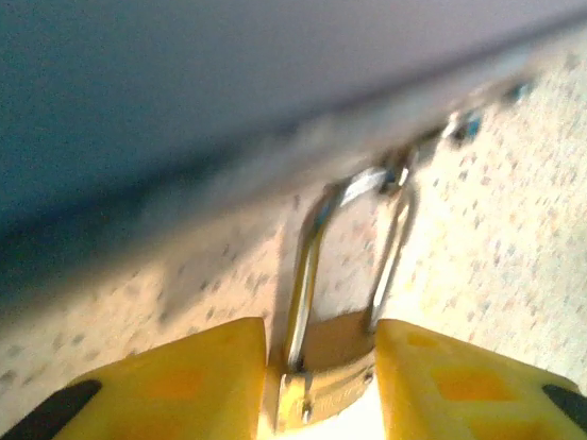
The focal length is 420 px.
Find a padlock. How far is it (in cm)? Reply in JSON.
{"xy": [321, 370], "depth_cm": 9.7}
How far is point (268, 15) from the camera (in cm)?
13.1
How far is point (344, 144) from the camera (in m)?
0.136
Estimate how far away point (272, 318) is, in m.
0.112
